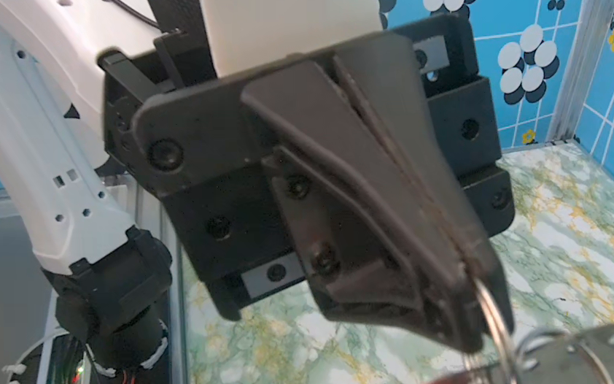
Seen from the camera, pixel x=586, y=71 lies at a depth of 84.3 cm.
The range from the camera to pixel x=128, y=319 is 50.1 cm.
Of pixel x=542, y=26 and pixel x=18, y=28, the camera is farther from pixel x=542, y=26.
